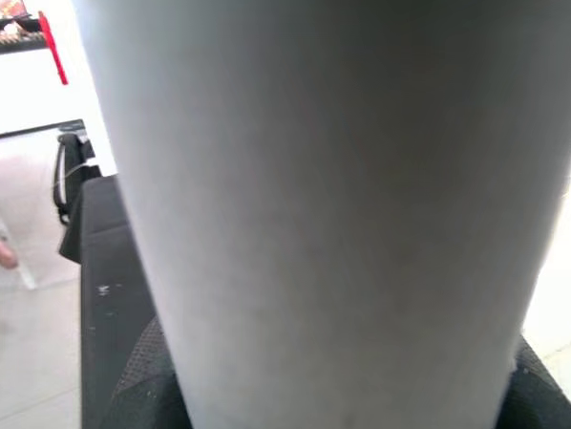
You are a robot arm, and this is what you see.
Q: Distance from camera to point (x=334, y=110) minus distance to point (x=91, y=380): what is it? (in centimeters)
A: -19.4 centimeters
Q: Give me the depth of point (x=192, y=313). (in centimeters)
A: 5.4 centimeters
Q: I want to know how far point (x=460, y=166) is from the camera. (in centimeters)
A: 4.1 centimeters
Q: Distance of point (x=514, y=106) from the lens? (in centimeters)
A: 3.9 centimeters
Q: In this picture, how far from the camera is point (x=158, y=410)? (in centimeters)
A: 5.9 centimeters
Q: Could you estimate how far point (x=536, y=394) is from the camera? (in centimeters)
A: 6.1 centimeters
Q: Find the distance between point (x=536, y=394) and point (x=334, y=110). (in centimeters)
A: 5.7 centimeters
